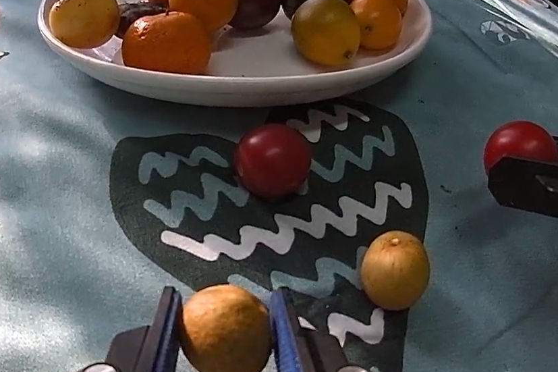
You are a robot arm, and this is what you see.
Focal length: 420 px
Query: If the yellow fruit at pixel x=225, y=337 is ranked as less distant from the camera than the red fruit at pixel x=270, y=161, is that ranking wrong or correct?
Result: correct
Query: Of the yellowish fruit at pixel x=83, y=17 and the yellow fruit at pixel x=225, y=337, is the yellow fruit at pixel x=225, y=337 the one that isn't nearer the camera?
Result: no
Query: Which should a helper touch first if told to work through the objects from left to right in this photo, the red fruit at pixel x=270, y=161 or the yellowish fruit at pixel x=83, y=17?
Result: the yellowish fruit
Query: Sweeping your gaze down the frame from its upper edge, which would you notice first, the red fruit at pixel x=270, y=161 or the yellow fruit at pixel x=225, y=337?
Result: the red fruit
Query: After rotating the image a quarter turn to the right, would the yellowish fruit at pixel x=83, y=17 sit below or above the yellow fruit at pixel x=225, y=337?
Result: above
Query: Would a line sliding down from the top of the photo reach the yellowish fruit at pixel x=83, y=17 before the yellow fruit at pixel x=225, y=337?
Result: yes
